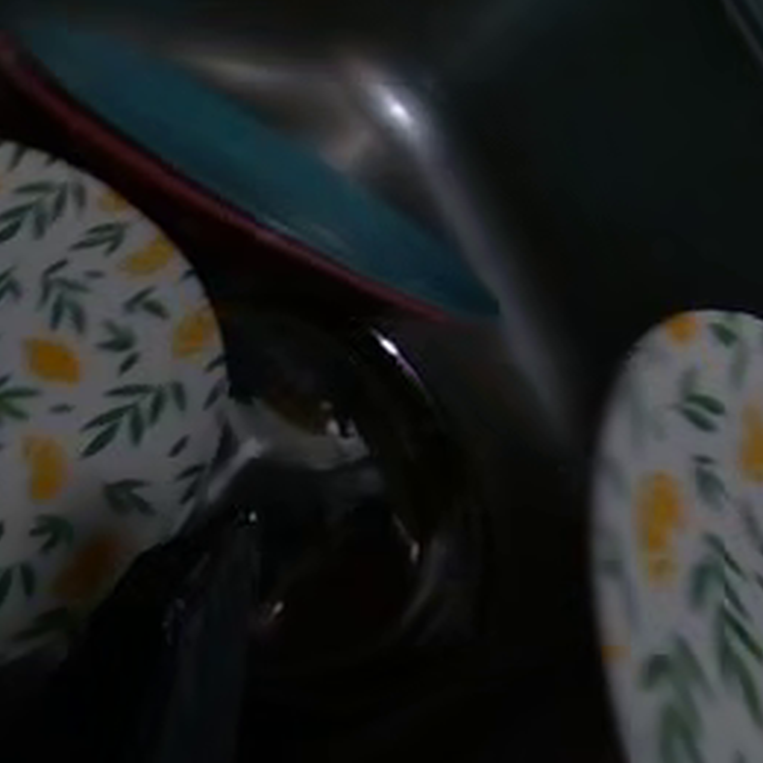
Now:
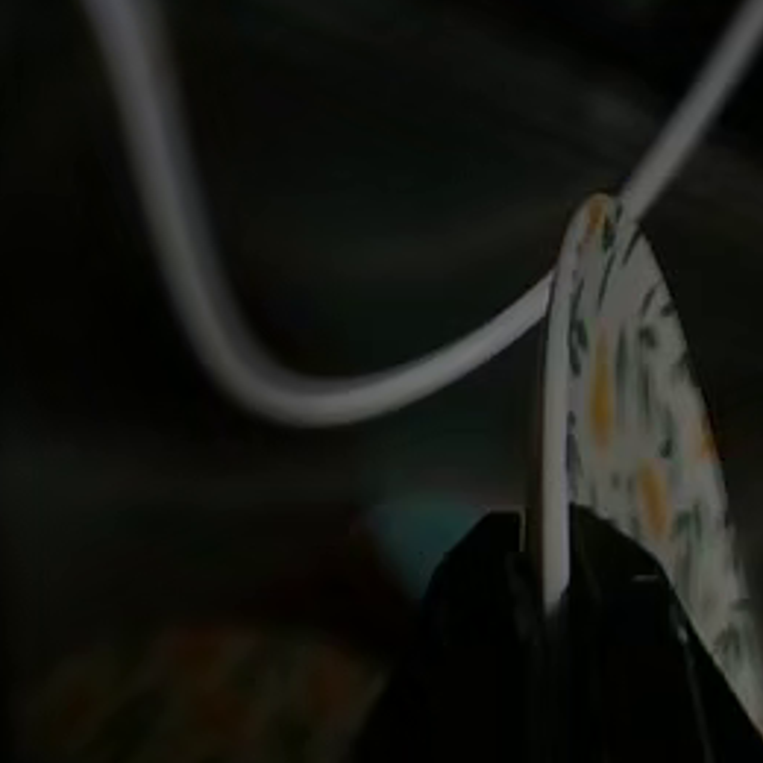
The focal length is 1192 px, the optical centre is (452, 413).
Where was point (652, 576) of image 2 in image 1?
on the gripper
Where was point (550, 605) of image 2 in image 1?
on the gripper
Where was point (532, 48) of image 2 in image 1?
out of view
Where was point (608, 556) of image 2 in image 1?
on the gripper
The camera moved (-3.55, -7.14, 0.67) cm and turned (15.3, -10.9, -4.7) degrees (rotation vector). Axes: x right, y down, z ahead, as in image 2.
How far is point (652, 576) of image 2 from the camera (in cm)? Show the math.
Match in image 1: it moves with the camera, so can't triangulate
Depth ≈ 9.5 cm
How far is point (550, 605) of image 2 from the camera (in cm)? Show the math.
Match in image 1: it moves with the camera, so can't triangulate
Depth ≈ 9.2 cm
